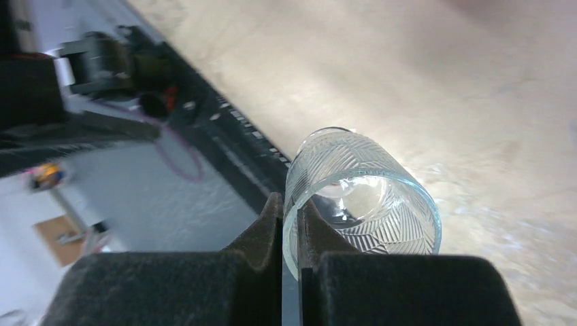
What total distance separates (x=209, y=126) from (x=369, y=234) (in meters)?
0.400

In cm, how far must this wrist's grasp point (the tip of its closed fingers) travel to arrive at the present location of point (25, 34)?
20.0

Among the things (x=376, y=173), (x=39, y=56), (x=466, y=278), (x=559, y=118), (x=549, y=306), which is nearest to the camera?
(x=466, y=278)

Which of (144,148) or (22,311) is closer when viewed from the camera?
(144,148)

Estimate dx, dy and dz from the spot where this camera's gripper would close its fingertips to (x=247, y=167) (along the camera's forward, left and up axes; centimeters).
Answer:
(32.7, 7.3, 1.6)

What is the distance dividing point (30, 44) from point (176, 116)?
0.337m

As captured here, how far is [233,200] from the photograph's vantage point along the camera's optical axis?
50.9 centimetres

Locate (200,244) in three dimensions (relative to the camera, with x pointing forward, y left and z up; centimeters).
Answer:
(58.3, 18.5, -15.1)

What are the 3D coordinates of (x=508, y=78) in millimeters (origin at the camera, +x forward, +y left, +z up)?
(293, -216, 90)

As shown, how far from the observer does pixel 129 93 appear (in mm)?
428

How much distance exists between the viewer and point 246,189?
488 millimetres

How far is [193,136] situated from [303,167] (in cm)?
41.3

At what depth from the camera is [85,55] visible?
0.380 m

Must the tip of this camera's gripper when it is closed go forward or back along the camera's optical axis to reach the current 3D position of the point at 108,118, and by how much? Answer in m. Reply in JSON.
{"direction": "forward", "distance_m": 0.065}

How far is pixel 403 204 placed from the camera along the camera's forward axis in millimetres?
149

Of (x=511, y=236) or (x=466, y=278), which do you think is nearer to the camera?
(x=466, y=278)

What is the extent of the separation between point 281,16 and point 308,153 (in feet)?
0.988

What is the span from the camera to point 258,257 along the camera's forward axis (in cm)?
7.1

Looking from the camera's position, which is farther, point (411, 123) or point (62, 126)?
point (411, 123)

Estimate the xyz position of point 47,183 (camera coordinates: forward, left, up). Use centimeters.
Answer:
(72.0, 60.8, -3.8)

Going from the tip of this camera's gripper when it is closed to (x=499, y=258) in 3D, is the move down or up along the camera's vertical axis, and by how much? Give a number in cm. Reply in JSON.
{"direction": "down", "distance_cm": 9.0}

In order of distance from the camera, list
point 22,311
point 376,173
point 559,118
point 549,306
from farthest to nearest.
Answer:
point 22,311, point 549,306, point 559,118, point 376,173

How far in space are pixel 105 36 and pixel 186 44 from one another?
4.69 inches

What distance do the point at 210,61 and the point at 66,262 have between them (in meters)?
2.471

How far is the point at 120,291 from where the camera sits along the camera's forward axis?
0.101ft

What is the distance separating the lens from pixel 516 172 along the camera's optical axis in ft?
1.018

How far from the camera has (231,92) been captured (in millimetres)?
462
